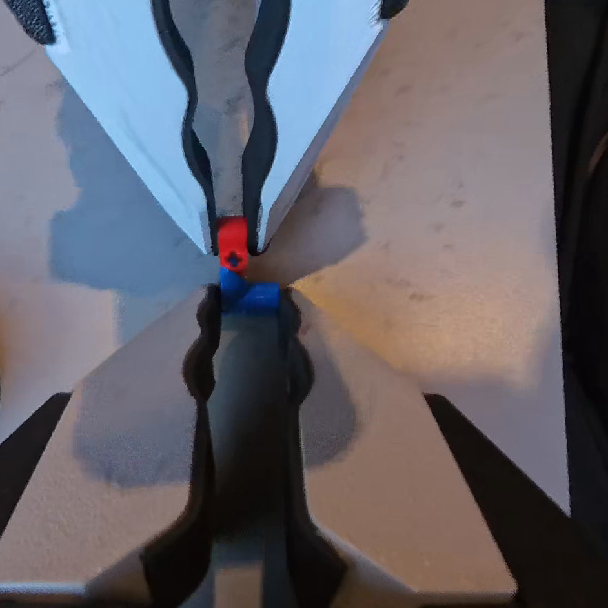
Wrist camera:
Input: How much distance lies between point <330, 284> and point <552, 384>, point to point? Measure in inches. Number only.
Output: 2.8
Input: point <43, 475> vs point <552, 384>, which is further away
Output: point <552, 384>
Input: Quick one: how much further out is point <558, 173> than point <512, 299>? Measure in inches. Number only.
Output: 4.7
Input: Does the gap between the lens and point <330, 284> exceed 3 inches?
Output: Yes.
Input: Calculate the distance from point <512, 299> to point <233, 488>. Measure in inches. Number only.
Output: 4.0
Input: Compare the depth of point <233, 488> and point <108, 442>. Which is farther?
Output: point <233, 488>
